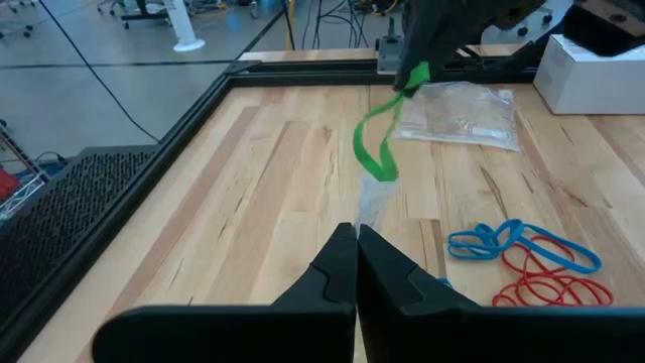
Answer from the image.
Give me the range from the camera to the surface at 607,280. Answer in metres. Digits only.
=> 0.279
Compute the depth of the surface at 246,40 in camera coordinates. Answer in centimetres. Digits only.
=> 334.1
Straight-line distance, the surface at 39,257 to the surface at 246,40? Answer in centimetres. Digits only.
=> 323.0
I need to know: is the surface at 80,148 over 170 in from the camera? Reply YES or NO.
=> NO
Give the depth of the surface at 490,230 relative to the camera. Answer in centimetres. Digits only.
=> 32.2
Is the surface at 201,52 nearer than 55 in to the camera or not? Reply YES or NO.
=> NO
